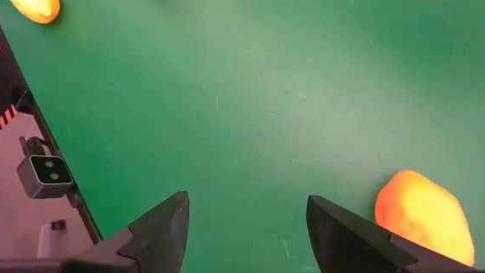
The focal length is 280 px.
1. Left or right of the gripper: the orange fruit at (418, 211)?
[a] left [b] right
b
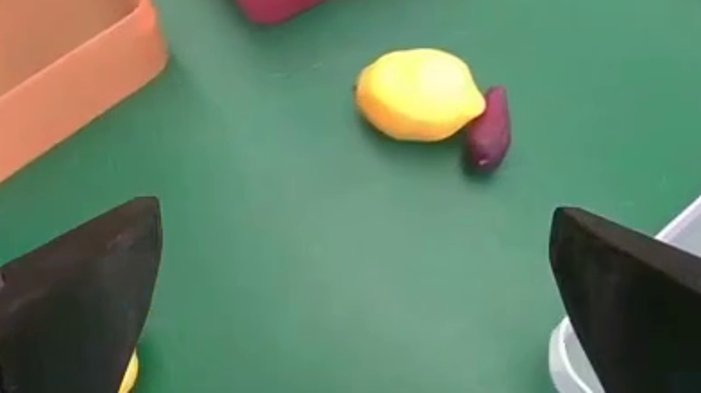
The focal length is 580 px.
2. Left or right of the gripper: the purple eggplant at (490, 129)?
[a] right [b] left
a
